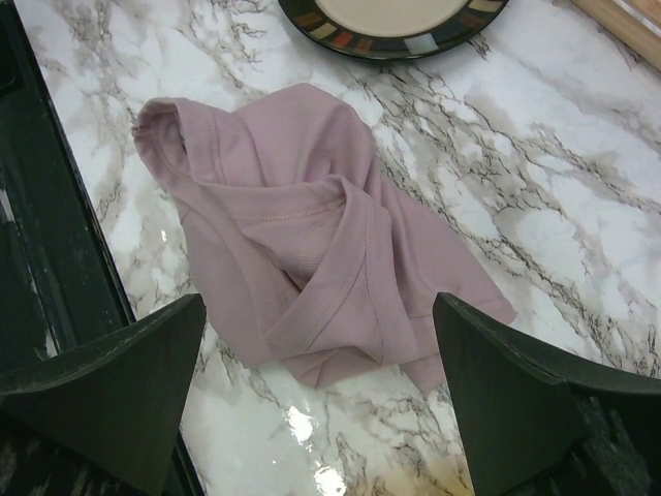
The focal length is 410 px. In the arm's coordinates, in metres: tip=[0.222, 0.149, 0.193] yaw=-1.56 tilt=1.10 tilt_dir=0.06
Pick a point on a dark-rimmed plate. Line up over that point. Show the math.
Dark-rimmed plate: at (324, 35)
Going straight down, the gripper lands at: (338, 319)
Error right in the image ≈ -0.012 m
Error up in the image ≈ 0.245 m
Image right, in the arm's axes = (cos(yaw), sin(yaw)) = (cos(-1.56), sin(-1.56)) = (0.011, -1.000)
Image up, in the arm's axes = (-sin(yaw), cos(yaw)) = (1.000, 0.011)
Move = error right × image right + error up × image up = -0.012 × (0.011, -1.000) + 0.245 × (1.000, 0.011) = (0.245, 0.015) m
Goal = tip + move = (0.222, 0.149) + (0.245, 0.015) = (0.467, 0.164) m
Distance to move = √(0.245² + 0.015²) = 0.245 m
Lined up already (within 0.02 m)? 0.245 ≥ 0.02, so no
